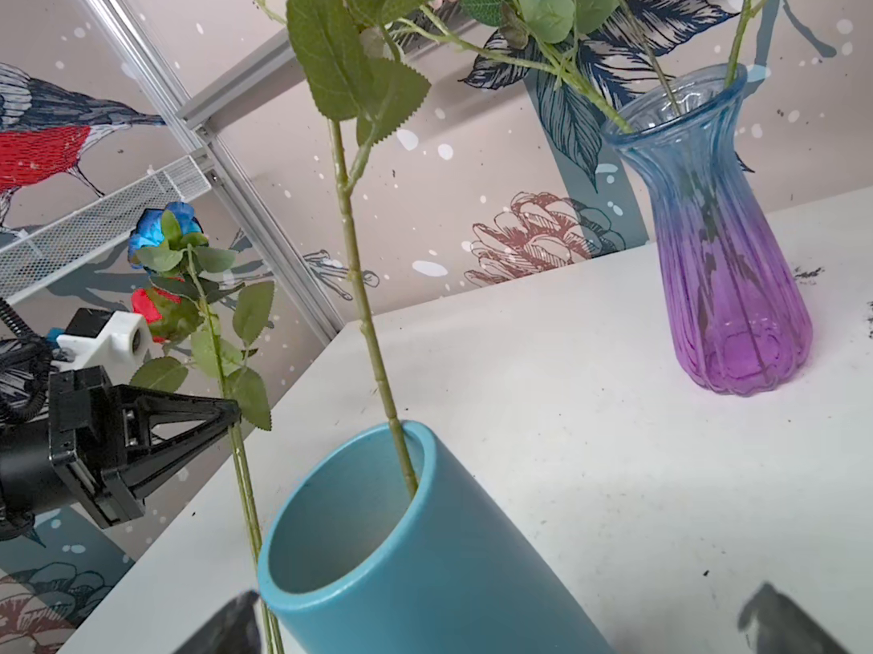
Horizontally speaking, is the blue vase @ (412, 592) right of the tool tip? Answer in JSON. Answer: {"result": false}
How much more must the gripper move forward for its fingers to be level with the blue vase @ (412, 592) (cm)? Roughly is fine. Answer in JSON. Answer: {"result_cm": 5}
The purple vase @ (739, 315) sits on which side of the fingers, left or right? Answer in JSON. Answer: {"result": "right"}
